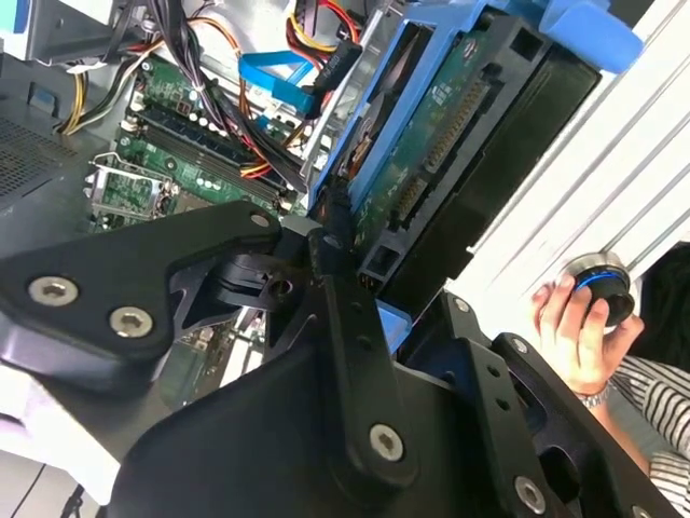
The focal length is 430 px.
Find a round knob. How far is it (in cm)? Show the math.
Location: (601, 286)
Opposite edges: (581, 254), (628, 315)
Apparent span = √((628 − 581)² + (315 − 254)²) = 77 px
Real span ≈ 7.4 cm
Depth = focal length × real span ÷ apparent span = 430 × 7.4 ÷ 77 = 41.3 cm
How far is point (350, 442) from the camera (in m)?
0.059
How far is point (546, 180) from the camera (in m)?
0.413
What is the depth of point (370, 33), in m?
0.217
